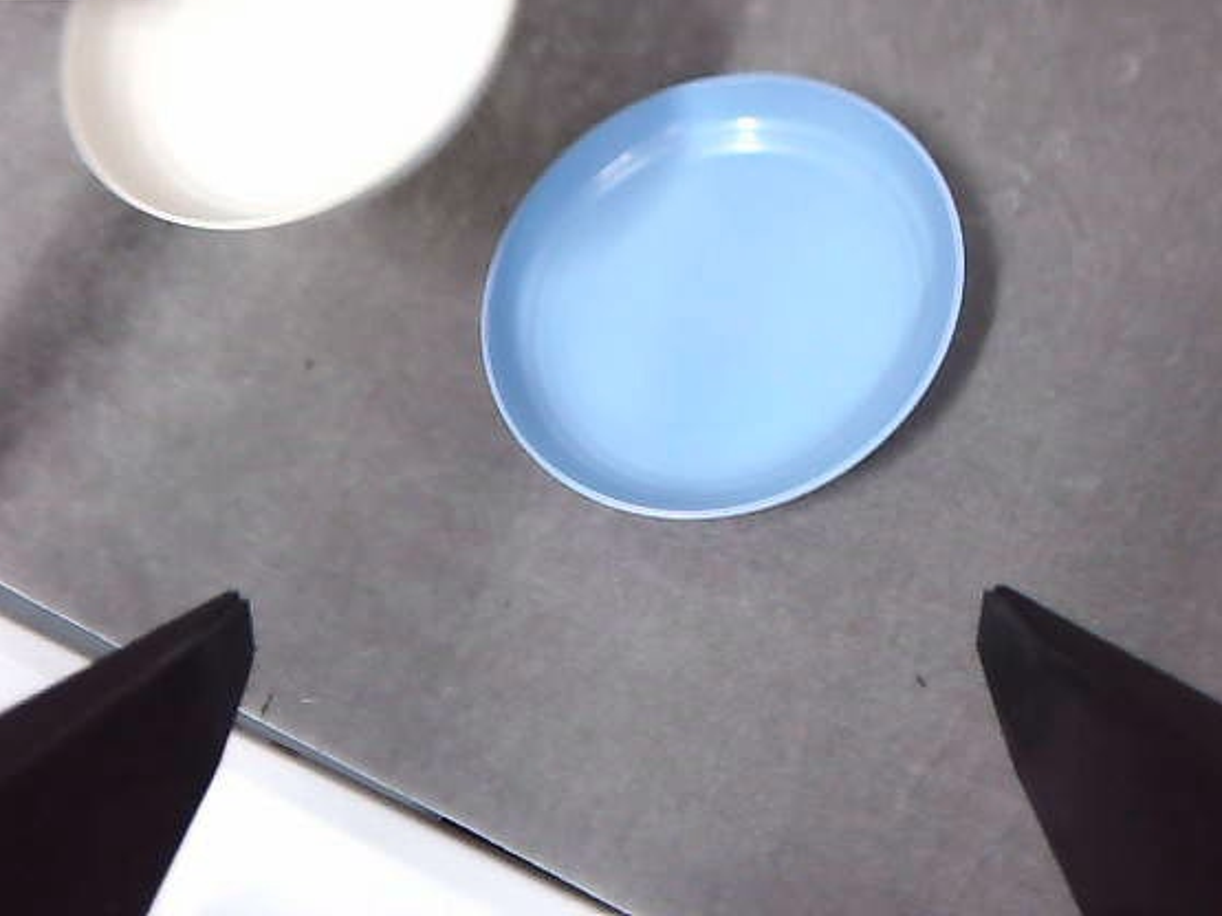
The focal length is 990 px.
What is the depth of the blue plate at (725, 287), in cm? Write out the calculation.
Actual span: about 19.6 cm
Edge pixels: (548, 471), (897, 122)
Apparent span = sqrt((897 - 548)^2 + (471 - 122)^2) = 494 px
Distance from the camera = focal length * actual span / apparent span = 990 * 19.6 / 494 = 39.3 cm
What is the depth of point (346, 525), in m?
0.442
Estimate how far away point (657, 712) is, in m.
0.367
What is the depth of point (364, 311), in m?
0.484
